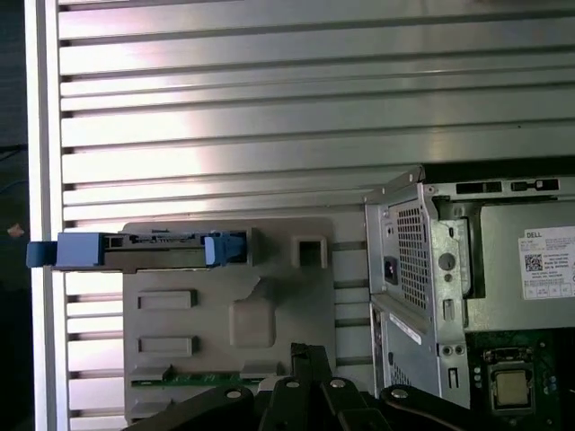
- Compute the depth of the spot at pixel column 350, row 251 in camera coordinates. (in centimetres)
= 37.2
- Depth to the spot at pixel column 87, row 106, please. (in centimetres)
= 38.3
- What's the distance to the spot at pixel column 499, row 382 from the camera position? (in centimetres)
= 33.9
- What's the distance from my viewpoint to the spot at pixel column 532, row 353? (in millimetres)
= 345
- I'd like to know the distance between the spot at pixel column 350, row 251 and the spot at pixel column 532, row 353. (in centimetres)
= 20.2
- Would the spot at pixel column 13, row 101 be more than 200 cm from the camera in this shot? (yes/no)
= no
